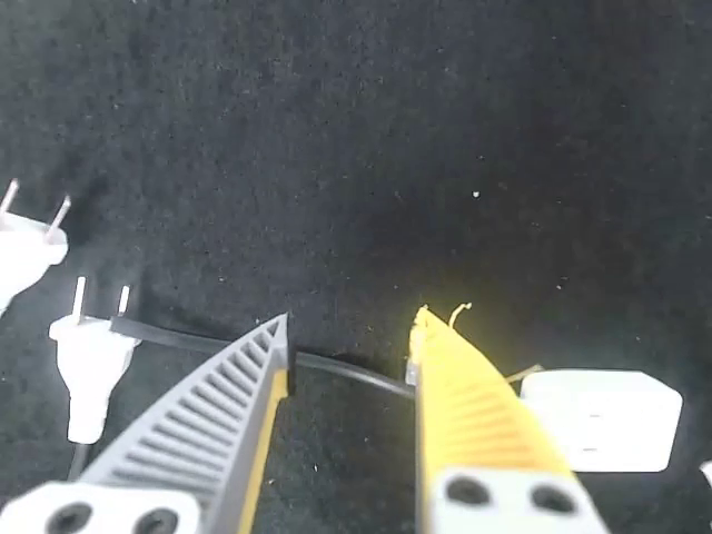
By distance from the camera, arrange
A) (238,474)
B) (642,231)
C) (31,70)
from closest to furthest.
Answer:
(238,474) < (31,70) < (642,231)

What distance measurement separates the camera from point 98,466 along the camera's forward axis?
0.08 metres

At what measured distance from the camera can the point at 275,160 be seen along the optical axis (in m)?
0.16

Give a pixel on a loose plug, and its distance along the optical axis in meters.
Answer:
[87, 362], 0.150 meters

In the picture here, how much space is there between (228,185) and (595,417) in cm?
13.7

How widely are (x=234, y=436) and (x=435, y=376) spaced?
3.8 centimetres

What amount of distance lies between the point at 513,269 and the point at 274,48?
0.342 feet

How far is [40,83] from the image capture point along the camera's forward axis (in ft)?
0.49

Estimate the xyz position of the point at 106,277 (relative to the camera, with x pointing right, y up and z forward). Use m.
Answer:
(-0.074, -0.005, 0.158)

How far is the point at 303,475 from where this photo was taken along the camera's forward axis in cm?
17.5

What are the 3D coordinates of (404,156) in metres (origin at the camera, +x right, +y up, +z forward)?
(0.019, 0.033, 0.162)

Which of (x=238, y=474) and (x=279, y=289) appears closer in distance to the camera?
(x=238, y=474)

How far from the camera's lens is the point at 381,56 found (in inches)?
6.17

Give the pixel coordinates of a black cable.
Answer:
[345,373]

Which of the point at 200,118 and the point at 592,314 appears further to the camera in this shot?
the point at 592,314

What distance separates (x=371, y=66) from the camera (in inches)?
6.18

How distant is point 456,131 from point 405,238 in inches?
1.48

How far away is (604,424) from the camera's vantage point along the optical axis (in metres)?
0.16

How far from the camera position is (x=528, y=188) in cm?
16.7
